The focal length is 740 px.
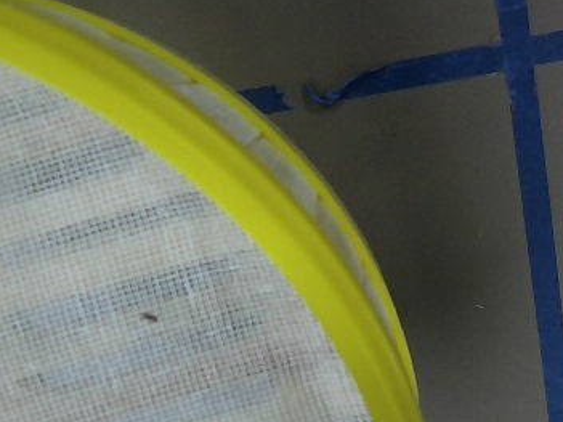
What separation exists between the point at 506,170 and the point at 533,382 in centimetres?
8.9

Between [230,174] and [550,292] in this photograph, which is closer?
[230,174]

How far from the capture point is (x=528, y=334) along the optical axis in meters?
0.282

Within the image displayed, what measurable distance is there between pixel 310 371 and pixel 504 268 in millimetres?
148

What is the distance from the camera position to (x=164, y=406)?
164mm

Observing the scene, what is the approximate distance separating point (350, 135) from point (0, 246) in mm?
144

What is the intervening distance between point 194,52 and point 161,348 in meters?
0.145

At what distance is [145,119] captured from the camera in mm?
107

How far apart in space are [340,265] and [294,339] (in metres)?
0.043

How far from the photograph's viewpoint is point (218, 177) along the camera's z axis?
0.353 feet

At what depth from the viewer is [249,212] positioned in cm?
10.8

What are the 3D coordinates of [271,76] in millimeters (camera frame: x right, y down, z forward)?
(-3, -49, 272)

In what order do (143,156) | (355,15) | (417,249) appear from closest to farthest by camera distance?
(143,156), (355,15), (417,249)

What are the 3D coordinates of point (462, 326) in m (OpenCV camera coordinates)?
(0.072, 0.046, 0.286)

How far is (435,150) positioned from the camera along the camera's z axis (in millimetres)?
268

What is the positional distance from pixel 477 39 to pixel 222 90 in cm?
15.3

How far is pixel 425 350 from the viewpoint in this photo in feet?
0.959

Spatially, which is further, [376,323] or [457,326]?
[457,326]

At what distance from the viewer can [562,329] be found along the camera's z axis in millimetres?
278

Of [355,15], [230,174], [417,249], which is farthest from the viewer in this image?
[417,249]

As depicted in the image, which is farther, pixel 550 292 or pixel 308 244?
pixel 550 292

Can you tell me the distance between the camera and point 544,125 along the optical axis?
0.844ft

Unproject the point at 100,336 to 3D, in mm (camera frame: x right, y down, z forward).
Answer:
(-38, 27, 162)
